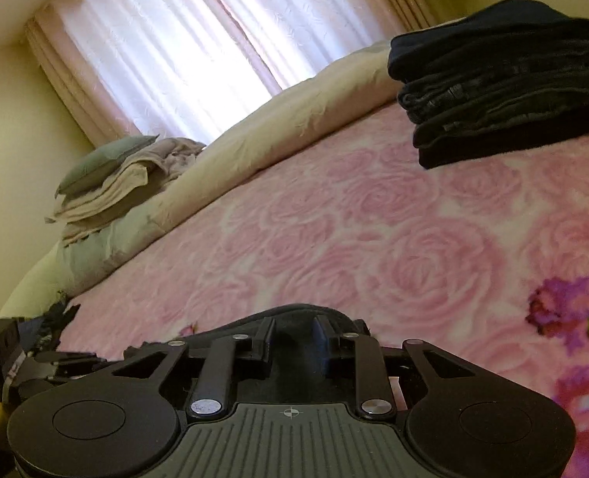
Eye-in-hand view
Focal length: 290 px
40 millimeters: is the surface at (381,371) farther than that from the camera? yes
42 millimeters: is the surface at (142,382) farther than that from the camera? yes
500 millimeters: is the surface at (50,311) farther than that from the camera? yes
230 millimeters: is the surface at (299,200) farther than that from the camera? yes
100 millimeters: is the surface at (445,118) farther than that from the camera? yes
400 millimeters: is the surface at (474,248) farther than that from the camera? no
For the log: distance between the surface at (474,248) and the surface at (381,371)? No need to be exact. 185 millimeters
